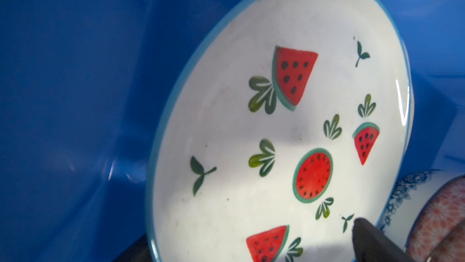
**How far must the jaws travel forward to reach the level of the cream plate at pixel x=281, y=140 (cm)?**
3.1 cm

**Tell me the up/down offset of the cream plate relative to the end effector's line of sight in the wrist image. I need it in cm.**
3.3 cm up

**hmm, the cream plate... left of my hand or right?**
Right

